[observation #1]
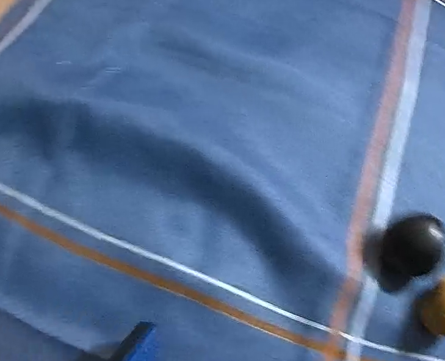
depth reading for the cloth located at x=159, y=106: 15 cm
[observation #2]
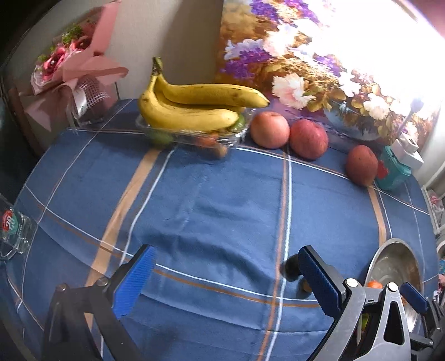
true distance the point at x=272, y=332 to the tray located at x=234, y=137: 26 cm
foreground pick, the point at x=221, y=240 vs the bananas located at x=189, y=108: the point at x=221, y=240
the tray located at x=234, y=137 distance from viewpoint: 23 cm
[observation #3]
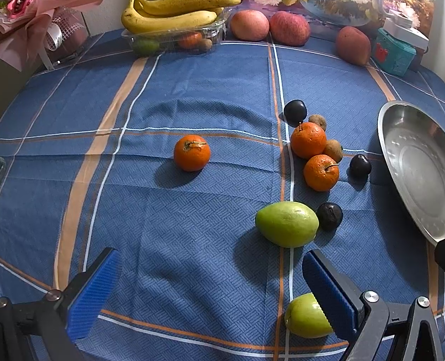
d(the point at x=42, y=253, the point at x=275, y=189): 27 cm
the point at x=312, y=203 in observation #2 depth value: 24 cm
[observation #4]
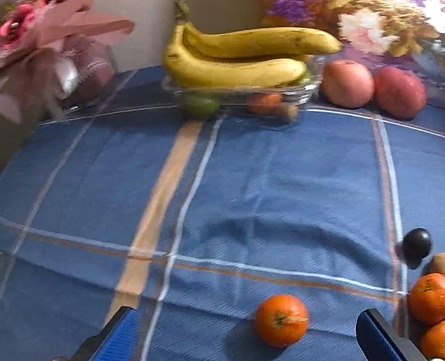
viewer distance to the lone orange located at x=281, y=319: 14 cm
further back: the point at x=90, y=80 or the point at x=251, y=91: the point at x=90, y=80
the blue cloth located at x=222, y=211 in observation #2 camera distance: 22 cm
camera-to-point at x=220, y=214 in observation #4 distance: 23 cm
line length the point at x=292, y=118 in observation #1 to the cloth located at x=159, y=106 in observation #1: 6 cm
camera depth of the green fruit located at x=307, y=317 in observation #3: 13 cm
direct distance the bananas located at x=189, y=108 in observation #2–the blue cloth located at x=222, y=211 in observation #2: 18 cm
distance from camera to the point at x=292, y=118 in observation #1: 16 cm
